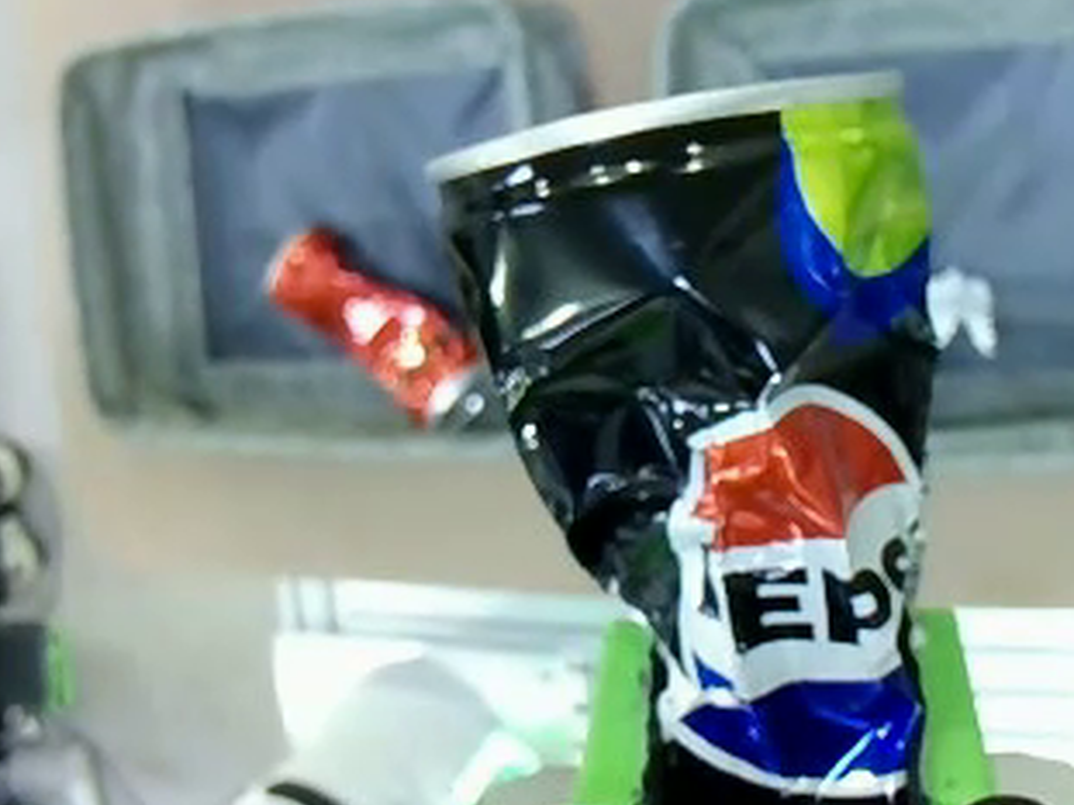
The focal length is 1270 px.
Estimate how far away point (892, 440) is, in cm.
11.8
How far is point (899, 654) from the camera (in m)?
0.120
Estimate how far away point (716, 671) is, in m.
0.119
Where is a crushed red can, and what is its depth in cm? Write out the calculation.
Position in the image: (416, 347)
Endpoints: (287, 247), (474, 405)
Size in the image = √((474 − 287)² + (405 − 247)²) = 245 px
Physical size ≈ 13.1 cm
Depth = focal length × physical size ÷ size in the image = 1270 × 13.1 ÷ 245 = 67.9 cm
